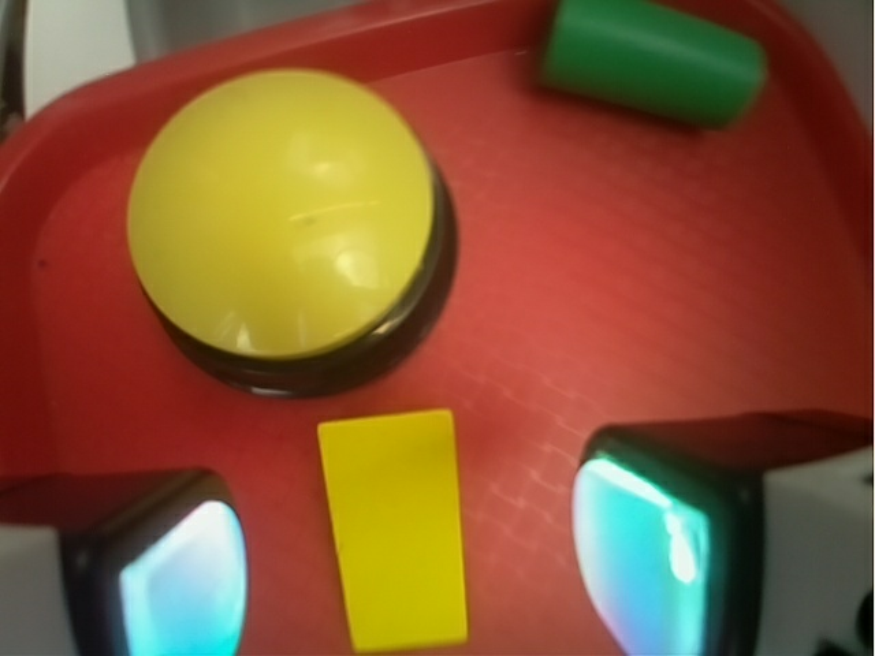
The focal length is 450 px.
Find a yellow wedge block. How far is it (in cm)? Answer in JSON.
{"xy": [393, 525], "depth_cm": 10.3}
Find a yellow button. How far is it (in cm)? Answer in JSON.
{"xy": [285, 212], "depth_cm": 9.8}
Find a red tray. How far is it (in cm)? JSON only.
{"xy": [574, 330], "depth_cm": 13.0}
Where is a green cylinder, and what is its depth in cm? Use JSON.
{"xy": [654, 63], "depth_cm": 12.0}
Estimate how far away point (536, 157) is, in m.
0.138
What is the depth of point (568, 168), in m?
0.138
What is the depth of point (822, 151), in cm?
14.3
